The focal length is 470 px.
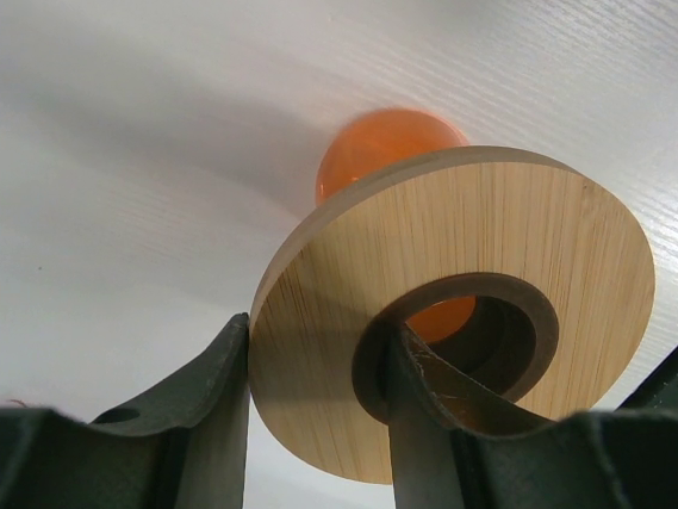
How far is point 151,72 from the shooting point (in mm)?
236

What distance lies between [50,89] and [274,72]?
0.117 m

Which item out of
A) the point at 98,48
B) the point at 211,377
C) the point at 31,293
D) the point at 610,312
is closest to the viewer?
the point at 211,377

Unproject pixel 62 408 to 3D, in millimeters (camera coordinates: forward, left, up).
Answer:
(337, 207, -115)

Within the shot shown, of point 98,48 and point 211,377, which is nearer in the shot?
point 211,377

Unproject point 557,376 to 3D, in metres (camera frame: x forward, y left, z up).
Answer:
(0.148, -0.070, -0.039)

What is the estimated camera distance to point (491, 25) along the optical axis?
229mm

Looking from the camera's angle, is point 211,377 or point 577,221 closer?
point 211,377

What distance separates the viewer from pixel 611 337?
5.59 inches

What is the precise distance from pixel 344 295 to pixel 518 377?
0.223 feet

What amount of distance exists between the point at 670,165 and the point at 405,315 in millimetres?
223

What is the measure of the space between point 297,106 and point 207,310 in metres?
0.141

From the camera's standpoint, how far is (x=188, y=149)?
0.254 m

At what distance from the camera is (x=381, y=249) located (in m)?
0.117

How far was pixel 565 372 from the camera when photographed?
0.484 feet

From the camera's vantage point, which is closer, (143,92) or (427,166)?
(427,166)

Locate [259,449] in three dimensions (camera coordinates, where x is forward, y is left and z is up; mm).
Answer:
(357, 63, -153)

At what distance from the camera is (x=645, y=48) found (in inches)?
9.24

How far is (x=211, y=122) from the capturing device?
0.247m

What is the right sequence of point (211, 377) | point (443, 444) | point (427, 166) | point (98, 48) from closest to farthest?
1. point (443, 444)
2. point (211, 377)
3. point (427, 166)
4. point (98, 48)

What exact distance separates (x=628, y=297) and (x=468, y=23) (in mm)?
158

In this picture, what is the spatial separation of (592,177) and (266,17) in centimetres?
19.5

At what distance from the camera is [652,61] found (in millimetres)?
237
